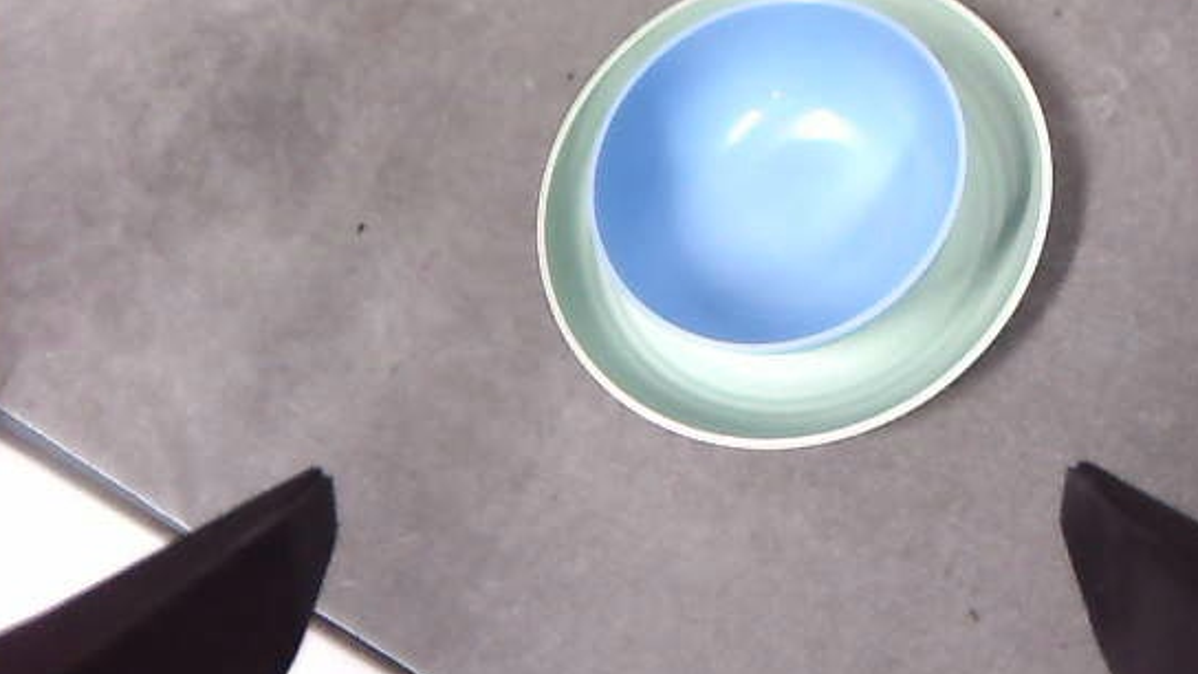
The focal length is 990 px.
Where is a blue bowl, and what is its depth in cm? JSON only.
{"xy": [780, 161], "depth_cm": 41.0}
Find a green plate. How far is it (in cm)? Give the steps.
Position in the image: (712, 393)
Edge pixels: (540, 207), (1049, 207)
Span in the image = 1049 - 540 = 509 px
Physical span ≈ 19.9 cm
Distance = focal length * physical span / span in the image = 990 * 19.9 / 509 = 38.7 cm
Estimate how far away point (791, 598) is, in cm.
35.3
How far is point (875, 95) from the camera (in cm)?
38.7
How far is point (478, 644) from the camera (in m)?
0.382
